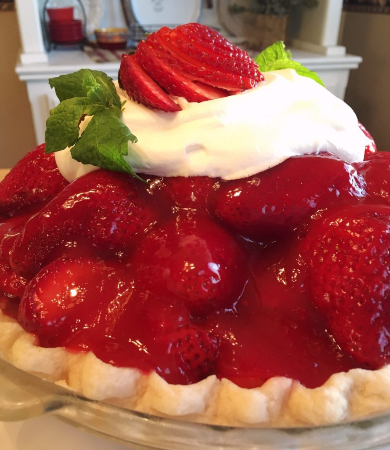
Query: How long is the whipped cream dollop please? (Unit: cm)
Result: about 10.2 centimetres
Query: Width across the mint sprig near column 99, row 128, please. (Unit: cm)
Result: about 2.9 centimetres
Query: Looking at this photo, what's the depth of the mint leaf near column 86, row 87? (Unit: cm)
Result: about 24.6 centimetres
